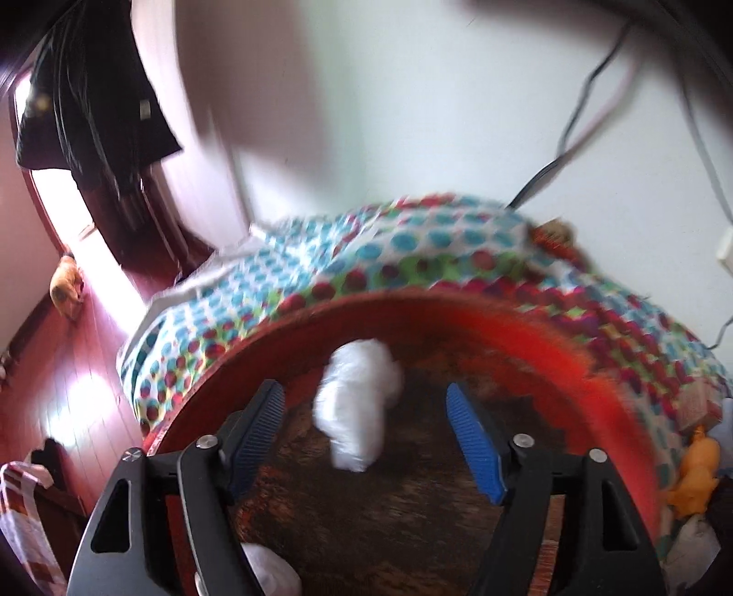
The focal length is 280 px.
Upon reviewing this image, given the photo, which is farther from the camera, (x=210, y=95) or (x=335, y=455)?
(x=210, y=95)

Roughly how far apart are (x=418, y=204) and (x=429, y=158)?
0.100 m

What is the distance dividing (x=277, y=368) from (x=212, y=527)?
0.153 meters

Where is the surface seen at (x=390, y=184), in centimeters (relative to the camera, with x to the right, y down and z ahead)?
(4.0, -20.2, 41.8)

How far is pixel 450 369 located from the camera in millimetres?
198

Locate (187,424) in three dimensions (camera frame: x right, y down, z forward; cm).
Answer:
(-11.3, 7.2, 14.2)

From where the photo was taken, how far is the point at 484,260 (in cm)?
25.3

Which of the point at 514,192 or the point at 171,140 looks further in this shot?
the point at 171,140

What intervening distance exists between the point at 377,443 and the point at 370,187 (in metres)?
0.416

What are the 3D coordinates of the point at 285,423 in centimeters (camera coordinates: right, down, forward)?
(-5.4, 7.6, 17.5)

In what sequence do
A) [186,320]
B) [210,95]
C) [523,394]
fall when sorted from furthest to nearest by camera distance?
[210,95] → [186,320] → [523,394]

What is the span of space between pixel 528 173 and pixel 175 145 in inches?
32.67

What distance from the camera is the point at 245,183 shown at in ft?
2.252

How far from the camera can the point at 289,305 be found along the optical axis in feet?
0.790

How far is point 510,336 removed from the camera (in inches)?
7.50

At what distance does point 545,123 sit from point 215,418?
417 mm

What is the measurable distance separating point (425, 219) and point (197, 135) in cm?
88.8

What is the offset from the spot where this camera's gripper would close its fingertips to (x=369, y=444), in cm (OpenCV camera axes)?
(0.1, 3.3, 0.8)

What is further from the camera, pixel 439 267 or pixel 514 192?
pixel 514 192

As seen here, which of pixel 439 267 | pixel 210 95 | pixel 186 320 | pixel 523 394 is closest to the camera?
pixel 523 394

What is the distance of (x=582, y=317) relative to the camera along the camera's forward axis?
0.217 meters

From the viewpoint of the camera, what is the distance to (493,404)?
17.7cm

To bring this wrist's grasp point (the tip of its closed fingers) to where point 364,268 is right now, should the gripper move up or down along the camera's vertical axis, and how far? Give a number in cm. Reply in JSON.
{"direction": "up", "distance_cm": 7.5}

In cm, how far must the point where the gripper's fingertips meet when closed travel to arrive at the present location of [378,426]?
2.7

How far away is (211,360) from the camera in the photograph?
31.7 centimetres

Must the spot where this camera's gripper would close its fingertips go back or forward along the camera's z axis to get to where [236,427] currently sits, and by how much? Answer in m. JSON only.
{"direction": "back", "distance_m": 0.053}

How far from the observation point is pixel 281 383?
7.58 inches
